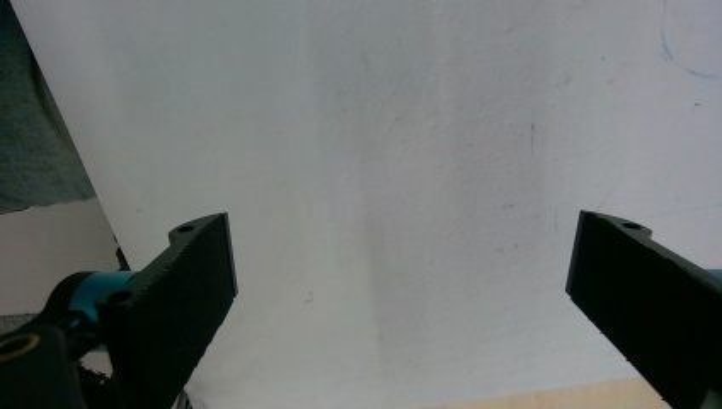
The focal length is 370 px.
- Is the spot at pixel [406, 94] more in the foreground than the spot at pixel [685, 241]?
- Yes.
- Is the spot at pixel [254, 144] more in the foreground than the spot at pixel [36, 75]?
- Yes.
- Is the spot at pixel [205, 193] more in the foreground than the spot at pixel [487, 357]?
- Yes.
- How far off is the spot at pixel [406, 94] from the spot at pixel [205, 193]? (in mm)
- Roughly 119 millimetres.
